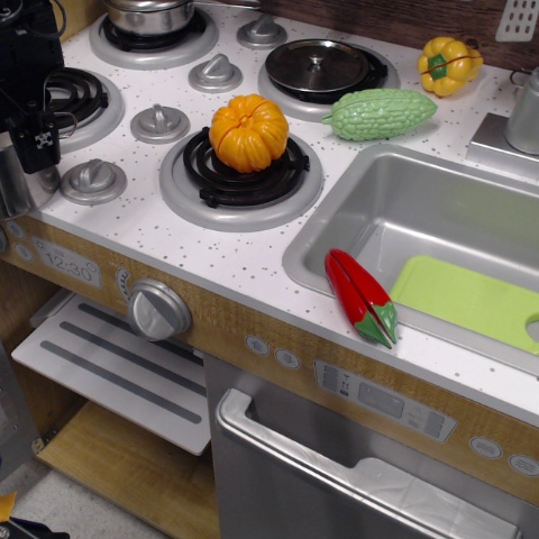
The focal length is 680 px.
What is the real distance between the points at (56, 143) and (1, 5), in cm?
9.4
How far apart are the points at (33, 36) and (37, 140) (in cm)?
6.4
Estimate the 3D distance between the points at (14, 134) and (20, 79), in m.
0.036
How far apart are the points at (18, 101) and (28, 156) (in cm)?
5.0
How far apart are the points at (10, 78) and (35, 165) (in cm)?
6.3
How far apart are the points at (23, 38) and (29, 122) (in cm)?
5.1
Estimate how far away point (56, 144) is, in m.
0.463
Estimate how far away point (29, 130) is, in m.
0.439
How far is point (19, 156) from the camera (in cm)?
45.9
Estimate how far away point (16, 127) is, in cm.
43.3
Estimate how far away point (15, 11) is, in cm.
40.7
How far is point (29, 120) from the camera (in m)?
0.436
